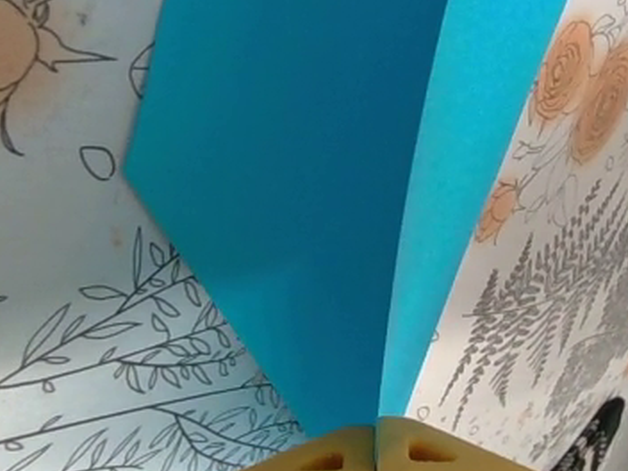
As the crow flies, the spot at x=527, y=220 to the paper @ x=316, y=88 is 142mm.
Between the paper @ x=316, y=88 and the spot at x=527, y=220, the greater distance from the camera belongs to the spot at x=527, y=220.
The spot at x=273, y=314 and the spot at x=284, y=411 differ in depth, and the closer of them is the spot at x=273, y=314.
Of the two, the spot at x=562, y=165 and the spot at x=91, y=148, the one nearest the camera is the spot at x=91, y=148.
